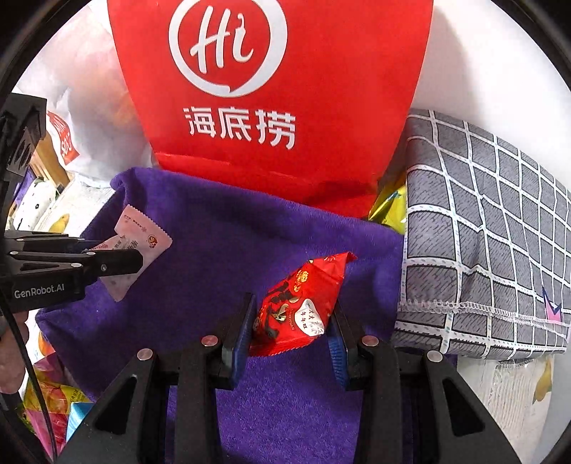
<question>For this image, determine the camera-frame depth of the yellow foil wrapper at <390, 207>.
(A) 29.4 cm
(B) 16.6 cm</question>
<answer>(B)</answer>
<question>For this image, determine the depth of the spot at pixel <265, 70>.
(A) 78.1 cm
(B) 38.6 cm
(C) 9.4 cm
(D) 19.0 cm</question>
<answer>(C)</answer>
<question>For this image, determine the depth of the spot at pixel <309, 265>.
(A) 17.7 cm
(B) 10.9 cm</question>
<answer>(B)</answer>
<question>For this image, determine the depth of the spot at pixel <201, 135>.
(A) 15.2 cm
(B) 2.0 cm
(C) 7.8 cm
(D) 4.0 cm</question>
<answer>(A)</answer>
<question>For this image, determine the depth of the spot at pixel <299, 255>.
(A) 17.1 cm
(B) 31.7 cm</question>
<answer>(A)</answer>
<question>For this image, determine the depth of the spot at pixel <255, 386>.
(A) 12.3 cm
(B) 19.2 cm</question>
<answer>(A)</answer>
